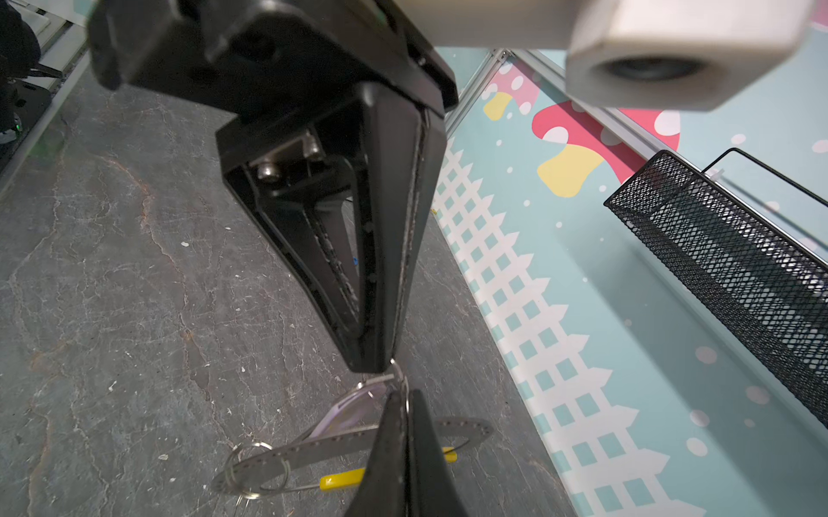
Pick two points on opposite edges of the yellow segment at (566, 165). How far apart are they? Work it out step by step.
Real size ≈ 7.8 cm
Opposite edges: (555, 156), (584, 180)
Size in the image = sqrt((584 - 555)^2 + (180 - 156)^2) = 38 px
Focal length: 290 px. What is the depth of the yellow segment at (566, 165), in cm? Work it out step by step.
Depth = focal length * real size / size in the image = 290 * 7.8 / 38 = 59.5 cm
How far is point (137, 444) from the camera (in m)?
0.244
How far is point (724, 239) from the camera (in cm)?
34.9
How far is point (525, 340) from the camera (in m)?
0.617
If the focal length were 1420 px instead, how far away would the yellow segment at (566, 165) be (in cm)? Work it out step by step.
Depth = focal length * real size / size in the image = 1420 * 7.8 / 38 = 291.5 cm
